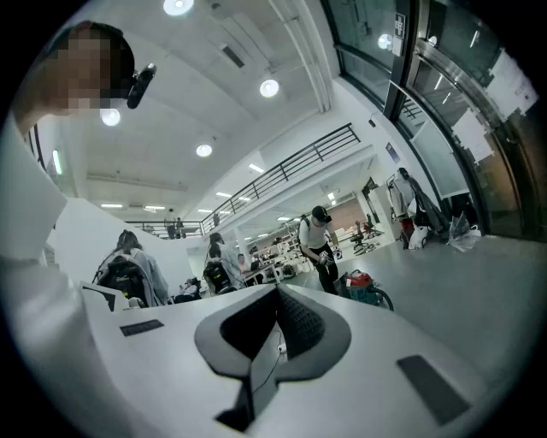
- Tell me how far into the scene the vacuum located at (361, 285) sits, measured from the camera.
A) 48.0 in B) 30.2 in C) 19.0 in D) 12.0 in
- A
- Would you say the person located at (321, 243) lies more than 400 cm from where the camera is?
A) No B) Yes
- A
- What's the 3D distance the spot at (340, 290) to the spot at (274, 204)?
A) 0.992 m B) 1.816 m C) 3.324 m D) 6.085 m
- C
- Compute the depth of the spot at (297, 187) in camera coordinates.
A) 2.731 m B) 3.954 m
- B
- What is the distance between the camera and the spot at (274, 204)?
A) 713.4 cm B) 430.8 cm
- B
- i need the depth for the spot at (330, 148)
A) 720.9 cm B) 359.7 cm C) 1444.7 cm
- B
